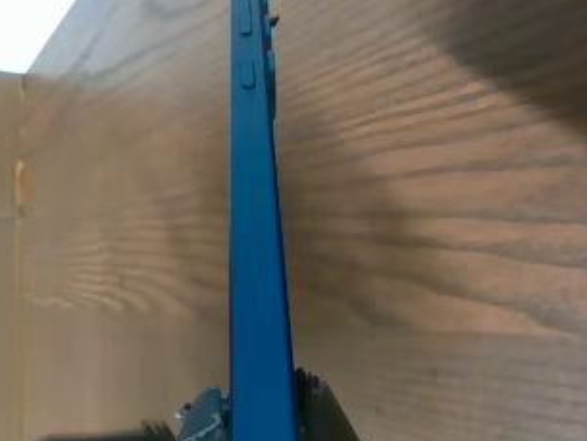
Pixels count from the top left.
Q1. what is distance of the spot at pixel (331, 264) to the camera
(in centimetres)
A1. 29.6 cm.

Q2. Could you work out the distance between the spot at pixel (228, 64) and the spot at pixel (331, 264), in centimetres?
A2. 15.5 cm.

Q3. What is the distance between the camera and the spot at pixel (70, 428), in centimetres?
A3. 65.4 cm.

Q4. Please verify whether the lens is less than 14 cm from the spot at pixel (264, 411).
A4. Yes.

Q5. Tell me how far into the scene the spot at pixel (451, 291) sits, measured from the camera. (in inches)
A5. 9.4 in.

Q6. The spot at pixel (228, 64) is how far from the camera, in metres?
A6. 0.381 m.

